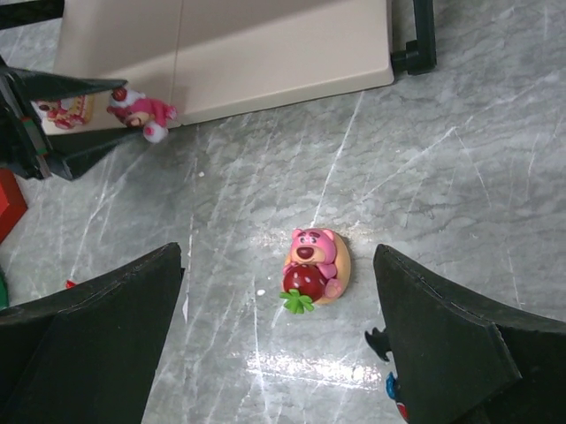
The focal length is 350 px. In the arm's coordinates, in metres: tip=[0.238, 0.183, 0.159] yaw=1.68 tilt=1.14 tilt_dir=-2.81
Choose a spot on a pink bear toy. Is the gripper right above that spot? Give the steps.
Pink bear toy: pixel (136, 110)
Spot straight below the gripper: (366, 268)
Error right in the image: about -0.185 m
Error up in the image: about 0.143 m
Image right, in the arm's axes = (cos(yaw), sin(yaw)) = (cos(1.68), sin(1.68)) = (-0.109, 0.994)
Image up, in the arm's axes = (-sin(yaw), cos(yaw)) = (-0.994, -0.109)
Move = error right * image right + error up * image up = -0.185 * (-0.109, 0.994) + 0.143 * (-0.994, -0.109) = (-0.122, -0.199) m
New position = tip + move = (0.238, 0.183) + (-0.122, -0.199) = (0.116, -0.016) m
Distance to move = sqrt((-0.122)^2 + (-0.199)^2) = 0.233 m
Lined up (within 0.02 m)? 0.233 >= 0.02, so no
